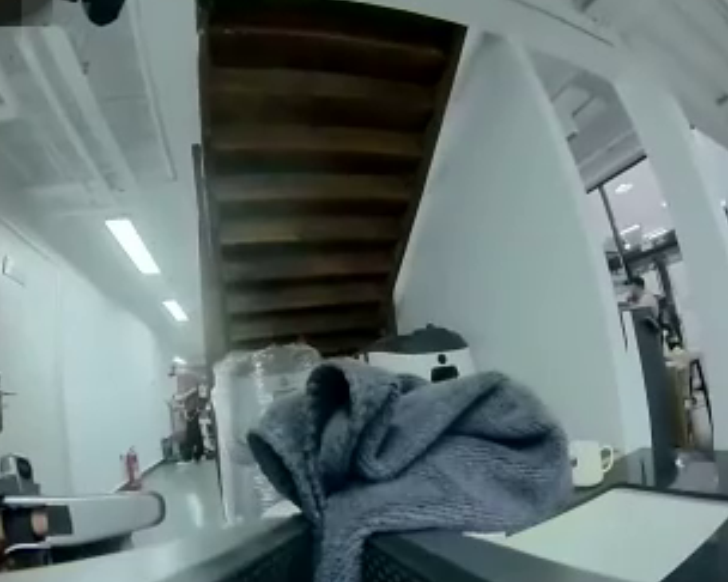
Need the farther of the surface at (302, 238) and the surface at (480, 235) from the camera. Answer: the surface at (302, 238)
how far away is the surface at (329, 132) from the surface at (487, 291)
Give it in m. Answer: approx. 1.18 meters
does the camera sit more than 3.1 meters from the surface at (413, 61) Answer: no
